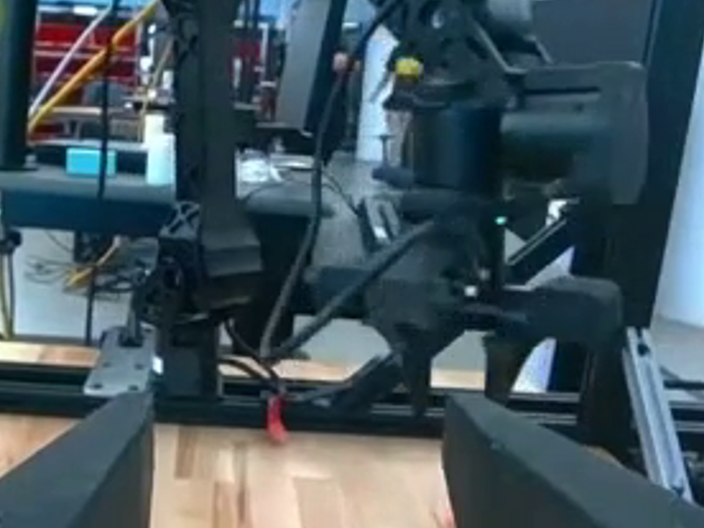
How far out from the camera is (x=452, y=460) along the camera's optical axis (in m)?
0.105

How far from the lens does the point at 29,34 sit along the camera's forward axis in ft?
3.266

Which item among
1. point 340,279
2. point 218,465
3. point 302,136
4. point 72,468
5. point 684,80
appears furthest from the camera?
point 302,136

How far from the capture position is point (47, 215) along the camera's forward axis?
3.220 ft

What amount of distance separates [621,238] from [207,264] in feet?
1.091

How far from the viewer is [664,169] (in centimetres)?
69.3

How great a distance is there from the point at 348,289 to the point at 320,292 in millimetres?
33

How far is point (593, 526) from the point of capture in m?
0.073

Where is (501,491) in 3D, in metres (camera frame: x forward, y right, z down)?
(0.091, 0.015, 0.024)

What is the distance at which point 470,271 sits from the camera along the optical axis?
0.499m

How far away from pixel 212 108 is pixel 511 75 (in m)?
0.251

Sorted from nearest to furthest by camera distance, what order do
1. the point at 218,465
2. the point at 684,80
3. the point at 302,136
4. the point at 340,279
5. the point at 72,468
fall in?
the point at 72,468 < the point at 340,279 < the point at 218,465 < the point at 684,80 < the point at 302,136

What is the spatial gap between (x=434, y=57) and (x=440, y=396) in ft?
1.163

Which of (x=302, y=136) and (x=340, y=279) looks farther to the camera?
(x=302, y=136)

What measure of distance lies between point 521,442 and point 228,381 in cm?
64.9

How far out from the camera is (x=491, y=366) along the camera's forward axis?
1.723 ft

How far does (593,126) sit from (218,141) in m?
0.296

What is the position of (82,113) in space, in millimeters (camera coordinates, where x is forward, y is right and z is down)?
(1106, -374, -209)

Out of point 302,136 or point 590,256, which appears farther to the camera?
point 302,136

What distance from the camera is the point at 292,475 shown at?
60.9cm

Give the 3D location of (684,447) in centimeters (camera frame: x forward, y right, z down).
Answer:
(73.9, 27.5, 15.5)

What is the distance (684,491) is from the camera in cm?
64.9

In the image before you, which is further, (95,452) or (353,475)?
(353,475)
